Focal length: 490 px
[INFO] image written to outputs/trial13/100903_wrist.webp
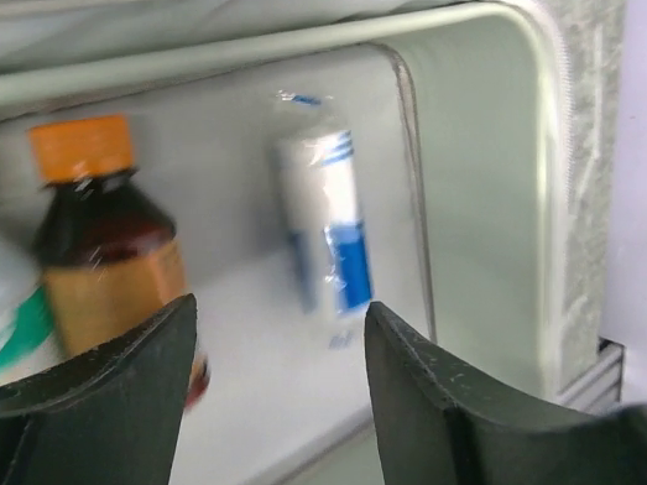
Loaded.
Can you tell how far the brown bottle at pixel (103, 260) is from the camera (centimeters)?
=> 13.8 cm
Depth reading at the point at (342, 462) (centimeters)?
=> 26.5 cm
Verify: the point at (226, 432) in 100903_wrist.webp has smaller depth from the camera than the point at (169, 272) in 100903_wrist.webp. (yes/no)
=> No
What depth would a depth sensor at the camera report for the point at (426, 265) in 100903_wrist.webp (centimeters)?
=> 28.8 cm
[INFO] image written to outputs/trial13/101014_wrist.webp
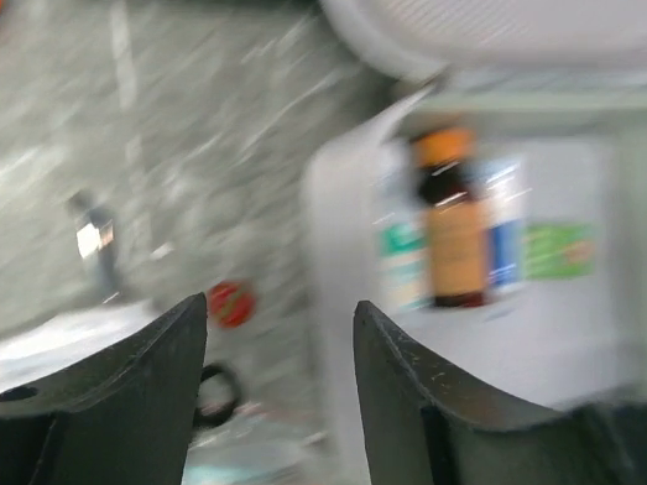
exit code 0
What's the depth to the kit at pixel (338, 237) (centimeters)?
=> 24.0 cm
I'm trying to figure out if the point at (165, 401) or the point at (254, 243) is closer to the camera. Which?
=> The point at (165, 401)
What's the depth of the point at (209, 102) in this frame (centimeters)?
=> 26.7 cm
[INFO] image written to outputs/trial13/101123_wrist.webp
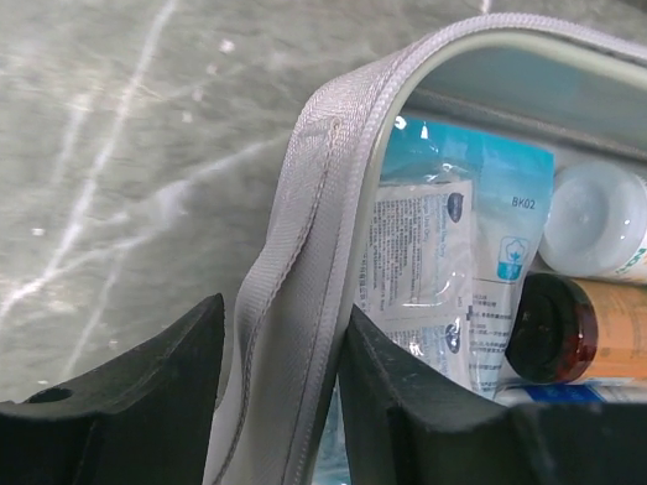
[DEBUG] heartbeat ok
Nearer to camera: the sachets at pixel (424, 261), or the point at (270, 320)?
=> The point at (270, 320)
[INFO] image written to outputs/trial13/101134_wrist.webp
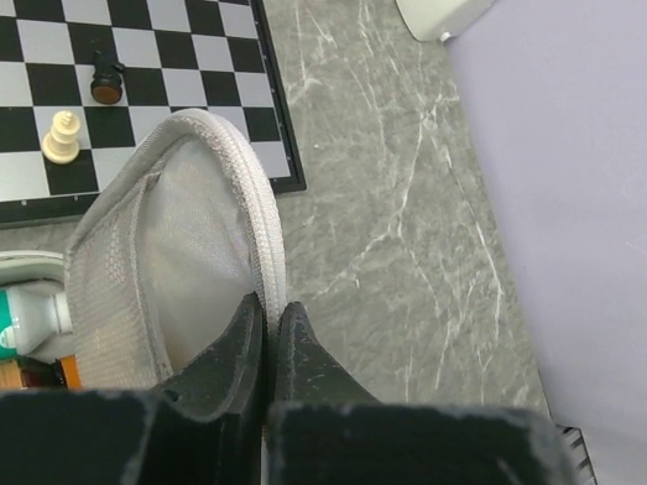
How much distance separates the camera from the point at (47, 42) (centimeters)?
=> 36.9 cm
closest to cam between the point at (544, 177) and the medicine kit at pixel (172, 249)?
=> The medicine kit at pixel (172, 249)
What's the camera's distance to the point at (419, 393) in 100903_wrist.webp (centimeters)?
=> 8.4 cm
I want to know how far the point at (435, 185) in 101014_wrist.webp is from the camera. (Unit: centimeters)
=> 27.5 cm
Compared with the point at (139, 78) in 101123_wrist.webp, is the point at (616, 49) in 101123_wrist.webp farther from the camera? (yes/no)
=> No
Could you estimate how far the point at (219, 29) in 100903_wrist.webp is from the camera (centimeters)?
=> 11.2 cm
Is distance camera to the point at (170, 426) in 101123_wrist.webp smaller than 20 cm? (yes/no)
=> Yes
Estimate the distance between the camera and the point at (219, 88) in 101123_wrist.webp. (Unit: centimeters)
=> 17.8 cm
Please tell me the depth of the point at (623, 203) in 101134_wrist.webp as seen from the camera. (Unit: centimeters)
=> 58.4 cm
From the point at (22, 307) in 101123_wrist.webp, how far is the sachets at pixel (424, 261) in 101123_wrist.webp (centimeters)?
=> 14.7 cm
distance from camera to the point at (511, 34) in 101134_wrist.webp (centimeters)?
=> 64.9 cm
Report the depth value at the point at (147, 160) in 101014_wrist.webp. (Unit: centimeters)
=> 25.4 cm
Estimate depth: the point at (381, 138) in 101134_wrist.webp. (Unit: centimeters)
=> 58.3 cm
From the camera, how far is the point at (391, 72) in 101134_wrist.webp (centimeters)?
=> 61.6 cm
